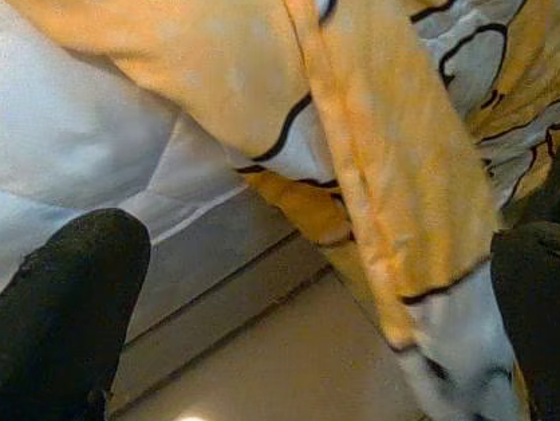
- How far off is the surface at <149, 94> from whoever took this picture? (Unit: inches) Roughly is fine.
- 13 inches
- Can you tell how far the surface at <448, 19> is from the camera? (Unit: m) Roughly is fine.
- 0.39 metres
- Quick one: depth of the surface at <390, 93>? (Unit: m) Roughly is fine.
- 0.34 metres
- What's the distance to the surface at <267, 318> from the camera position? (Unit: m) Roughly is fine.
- 0.85 metres
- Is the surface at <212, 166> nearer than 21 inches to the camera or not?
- yes
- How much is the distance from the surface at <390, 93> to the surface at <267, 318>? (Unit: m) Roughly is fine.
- 0.57 metres
